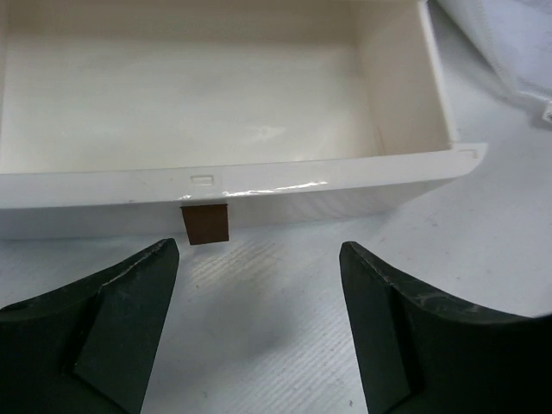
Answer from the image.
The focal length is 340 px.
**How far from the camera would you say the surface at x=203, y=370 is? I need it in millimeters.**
It's roughly 189mm from the lens.

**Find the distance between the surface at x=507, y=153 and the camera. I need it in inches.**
Looks like 9.9in.

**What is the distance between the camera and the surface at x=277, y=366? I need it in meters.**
Around 0.195m.

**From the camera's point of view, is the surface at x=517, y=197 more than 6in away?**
yes

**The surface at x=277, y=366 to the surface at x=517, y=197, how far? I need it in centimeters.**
About 20.8cm.

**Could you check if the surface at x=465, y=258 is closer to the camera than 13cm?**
no

